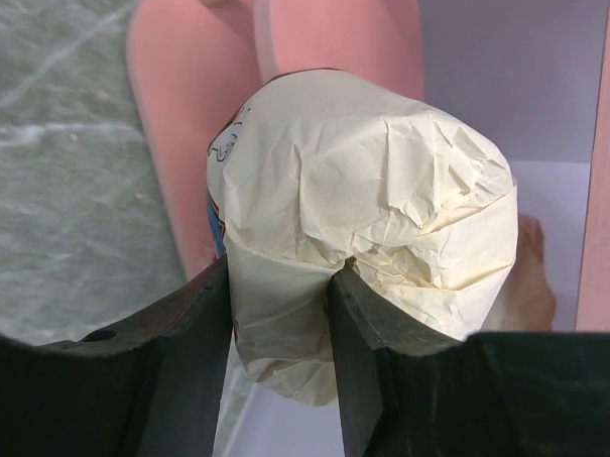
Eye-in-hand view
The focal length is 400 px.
The separation between the fingertips and the cream paper-wrapped roll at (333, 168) measures 47 mm.
